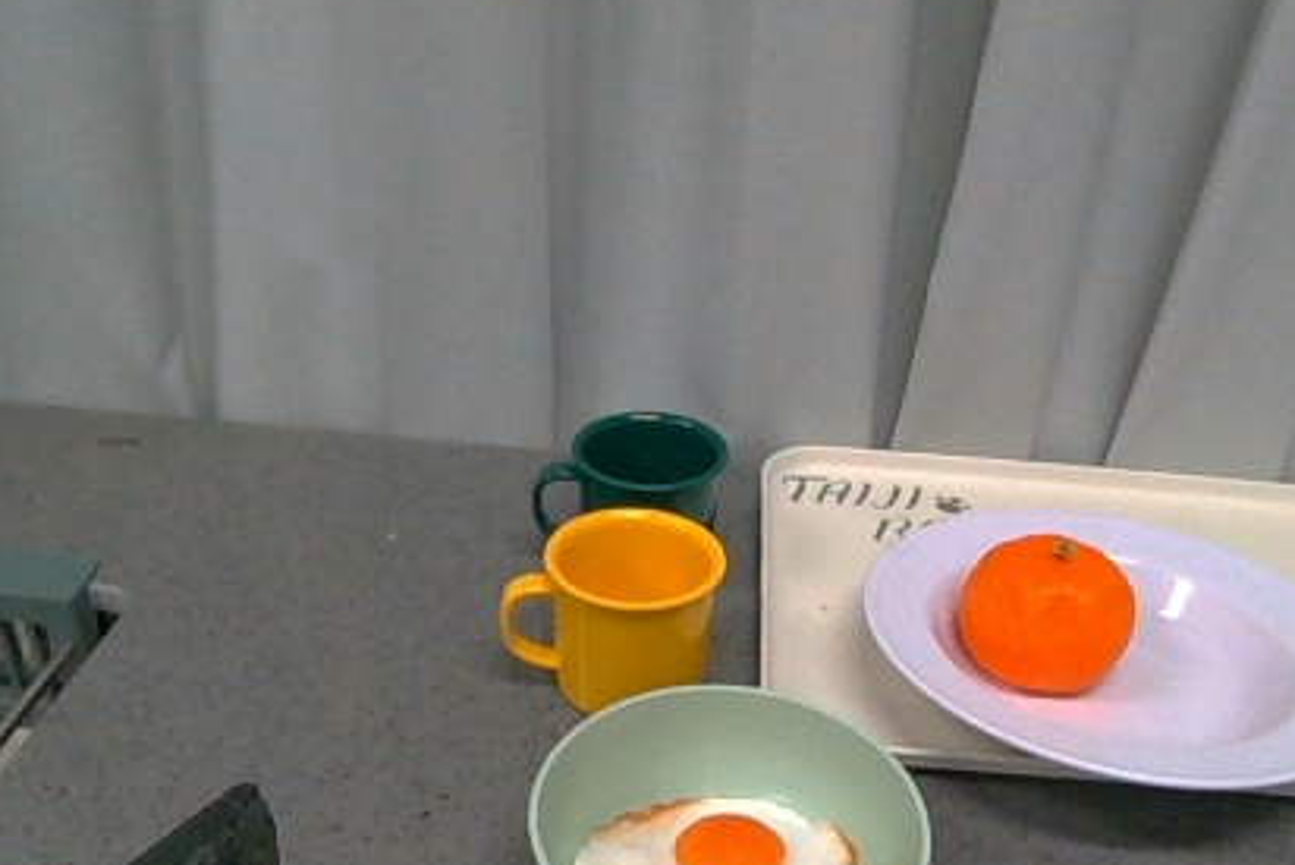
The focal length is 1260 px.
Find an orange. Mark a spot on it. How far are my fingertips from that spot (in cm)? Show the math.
Where the fingertips would meet: pixel (801, 831), depth ≈ 10.2 cm
Orange: pixel (1051, 614), depth ≈ 53.9 cm
Ahead = object depth − fingertip depth = 53.9 − 10.2 = 43.7 cm
Right of the fingertips ≈ 15.2 cm
Down from the fingertips ≈ -1.4 cm
Straight-line distance = √(ahead² + right² + down²) = √(43.7² + 15.2² + (-1.4)²) = 46.3 cm
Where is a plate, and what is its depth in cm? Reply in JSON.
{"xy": [1243, 684], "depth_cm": 59.1}
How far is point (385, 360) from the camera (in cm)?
74.0
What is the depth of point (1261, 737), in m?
0.54
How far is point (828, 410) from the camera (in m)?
0.73
